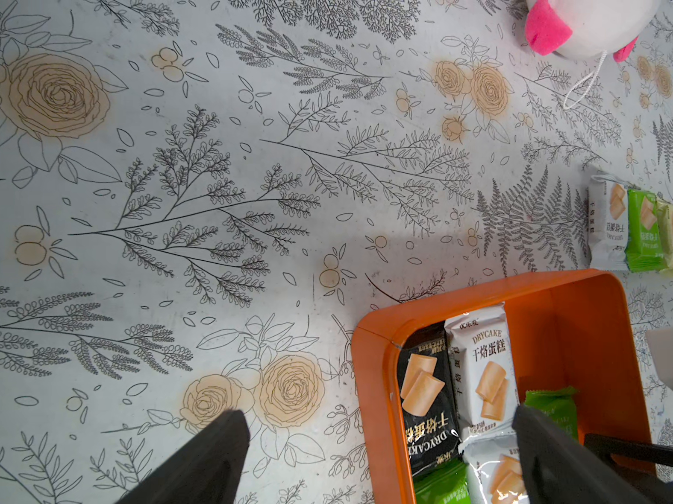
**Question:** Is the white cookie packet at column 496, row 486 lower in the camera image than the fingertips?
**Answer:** Yes.

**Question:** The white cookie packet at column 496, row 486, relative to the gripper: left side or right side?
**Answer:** My answer: right.

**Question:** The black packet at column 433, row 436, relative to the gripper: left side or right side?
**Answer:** My answer: right.

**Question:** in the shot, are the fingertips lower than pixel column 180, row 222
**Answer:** Yes.

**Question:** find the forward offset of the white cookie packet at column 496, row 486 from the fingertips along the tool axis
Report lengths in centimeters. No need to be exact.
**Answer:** It's 4 centimeters.

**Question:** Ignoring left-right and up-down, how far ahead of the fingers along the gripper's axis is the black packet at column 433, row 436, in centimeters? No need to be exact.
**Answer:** The black packet at column 433, row 436: 4 centimeters.

